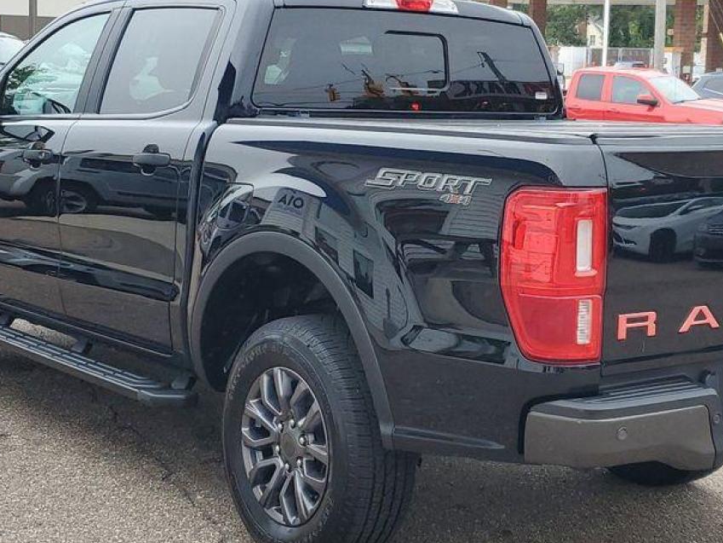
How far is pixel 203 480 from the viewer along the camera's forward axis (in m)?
4.99

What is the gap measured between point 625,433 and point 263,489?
1394 millimetres

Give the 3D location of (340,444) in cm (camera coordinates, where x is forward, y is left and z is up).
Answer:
(375, 6, -51)

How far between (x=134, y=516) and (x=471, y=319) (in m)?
1.77

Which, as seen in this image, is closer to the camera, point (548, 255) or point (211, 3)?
point (548, 255)

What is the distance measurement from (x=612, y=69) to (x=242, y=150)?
1631 centimetres

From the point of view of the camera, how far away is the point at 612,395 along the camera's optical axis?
11.0 ft

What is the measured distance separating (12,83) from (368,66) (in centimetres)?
194

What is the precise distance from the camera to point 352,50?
490 cm

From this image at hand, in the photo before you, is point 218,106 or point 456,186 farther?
point 218,106

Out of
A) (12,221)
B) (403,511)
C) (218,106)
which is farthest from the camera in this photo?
(12,221)

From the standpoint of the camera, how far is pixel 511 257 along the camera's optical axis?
331 centimetres

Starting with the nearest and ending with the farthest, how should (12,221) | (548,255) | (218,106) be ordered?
(548,255)
(218,106)
(12,221)

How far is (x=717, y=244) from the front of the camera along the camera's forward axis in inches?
138

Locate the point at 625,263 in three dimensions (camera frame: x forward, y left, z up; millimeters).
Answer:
(3337, -708, 20)

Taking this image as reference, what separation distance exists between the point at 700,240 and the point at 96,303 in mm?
2607

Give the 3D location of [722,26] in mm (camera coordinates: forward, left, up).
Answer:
(56305, -16487, 11168)

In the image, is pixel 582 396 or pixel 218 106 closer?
pixel 582 396

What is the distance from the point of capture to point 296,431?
399 centimetres

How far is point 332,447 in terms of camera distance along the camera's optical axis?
12.4 feet

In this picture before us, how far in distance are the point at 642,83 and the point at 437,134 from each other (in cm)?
1642

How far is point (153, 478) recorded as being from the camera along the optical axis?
5.01 metres

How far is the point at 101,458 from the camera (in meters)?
5.27
